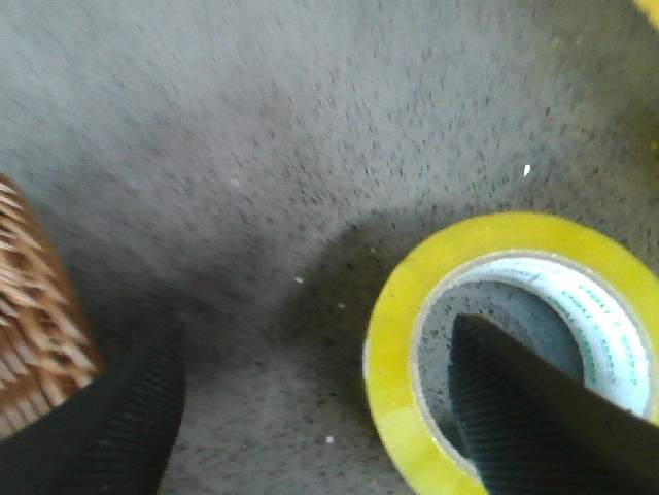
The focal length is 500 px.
estimated 3D distance, point (70, 157) to point (533, 367) (cm) = 24
point (515, 435) distance from viewpoint (cm) = 8
shallower of point (533, 367) and point (89, 47) = point (533, 367)
point (218, 122) distance to camera (cm) = 26
point (558, 100) distance to camera (cm) = 26
estimated depth of point (487, 271) (cm) = 21
point (70, 157) range from camera (cm) = 25
